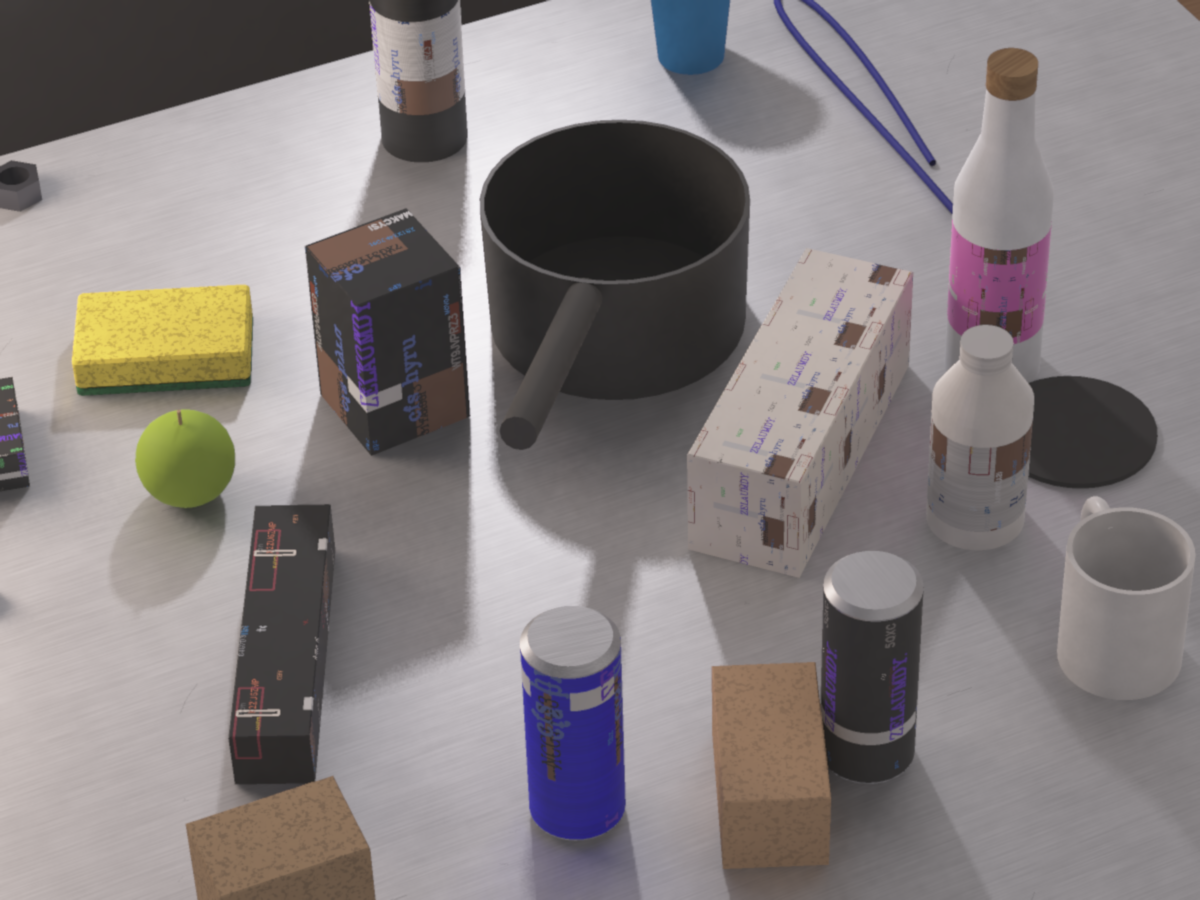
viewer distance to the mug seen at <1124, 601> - 6 ft
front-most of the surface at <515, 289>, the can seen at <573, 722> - The can seen at <573, 722>
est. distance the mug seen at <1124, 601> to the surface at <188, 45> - 3 ft
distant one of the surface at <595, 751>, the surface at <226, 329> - The surface at <226, 329>
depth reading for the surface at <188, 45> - 8 ft
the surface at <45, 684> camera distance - 6 ft
